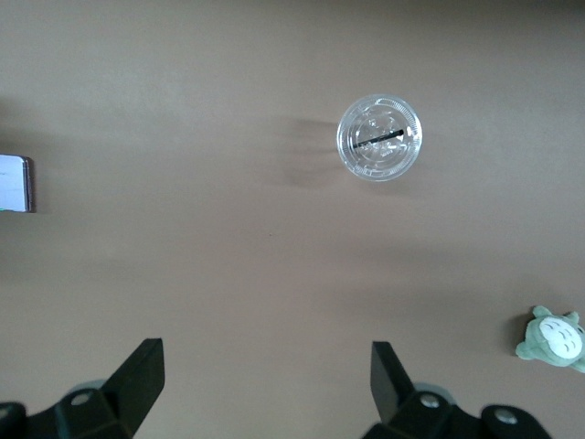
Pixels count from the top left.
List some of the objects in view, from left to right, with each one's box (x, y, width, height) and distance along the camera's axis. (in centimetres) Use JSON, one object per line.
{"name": "smartphone", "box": [0, 155, 33, 57], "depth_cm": 53.3}
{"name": "clear plastic cup", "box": [337, 94, 85, 88], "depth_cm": 40.8}
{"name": "green plush toy", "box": [516, 305, 69, 67], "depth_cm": 53.7}

